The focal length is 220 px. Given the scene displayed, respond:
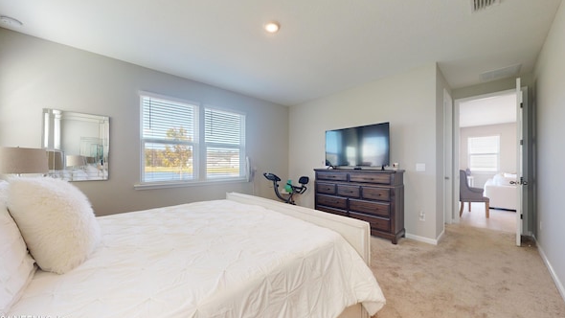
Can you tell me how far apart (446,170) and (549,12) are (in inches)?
99.0

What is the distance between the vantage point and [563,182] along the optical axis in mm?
1865

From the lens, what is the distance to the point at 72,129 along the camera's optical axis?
2.75 meters

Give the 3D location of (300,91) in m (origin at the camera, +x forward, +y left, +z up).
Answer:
(4.29, -0.35, 1.31)

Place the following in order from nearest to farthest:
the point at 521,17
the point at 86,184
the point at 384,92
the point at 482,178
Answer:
the point at 521,17, the point at 86,184, the point at 384,92, the point at 482,178

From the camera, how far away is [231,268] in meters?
1.01

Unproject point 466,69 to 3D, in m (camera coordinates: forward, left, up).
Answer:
(3.21, -2.73, 1.32)

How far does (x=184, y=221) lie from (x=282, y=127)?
3.69 m

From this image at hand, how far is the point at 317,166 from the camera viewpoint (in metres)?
4.66

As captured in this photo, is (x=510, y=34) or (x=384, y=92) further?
(x=384, y=92)

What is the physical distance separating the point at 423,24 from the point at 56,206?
3.17 m

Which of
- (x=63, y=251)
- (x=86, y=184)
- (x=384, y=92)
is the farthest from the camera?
(x=384, y=92)

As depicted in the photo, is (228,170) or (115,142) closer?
(115,142)

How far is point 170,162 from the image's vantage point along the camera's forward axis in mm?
3586

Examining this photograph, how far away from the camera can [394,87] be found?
3476mm

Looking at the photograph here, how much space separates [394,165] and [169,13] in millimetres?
3459

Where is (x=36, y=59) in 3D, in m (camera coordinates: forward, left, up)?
(2.58, 2.78, 1.12)

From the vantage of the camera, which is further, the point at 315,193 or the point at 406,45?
the point at 315,193

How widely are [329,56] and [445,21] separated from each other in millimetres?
1252

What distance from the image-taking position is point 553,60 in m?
2.18

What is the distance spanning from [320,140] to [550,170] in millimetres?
3159

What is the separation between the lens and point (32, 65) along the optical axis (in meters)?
2.56

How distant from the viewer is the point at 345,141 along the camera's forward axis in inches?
154
